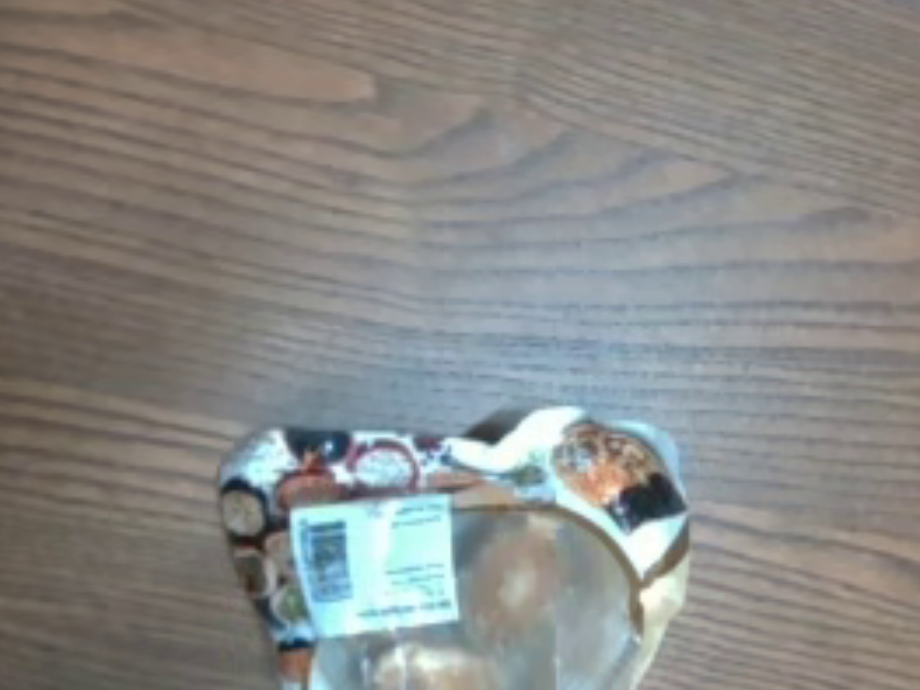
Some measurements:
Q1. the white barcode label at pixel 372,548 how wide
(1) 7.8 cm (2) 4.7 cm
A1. (2)

